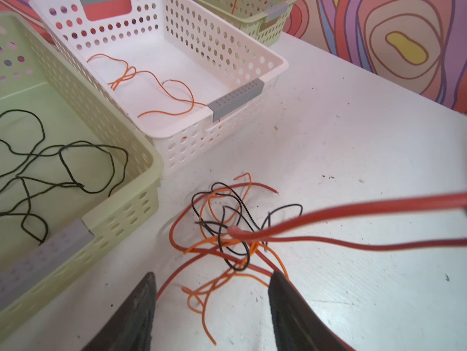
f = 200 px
To move the green basket at (13, 73) toward the middle of the image, do I slide it right or left?
(A) right
(B) left
A
With 12 o'clock as straight ahead, which is closer to the direction of the green basket at (13, 73) for a viewer in front of the camera looking back at it: 9 o'clock or 3 o'clock?
(A) 3 o'clock
(B) 9 o'clock
A
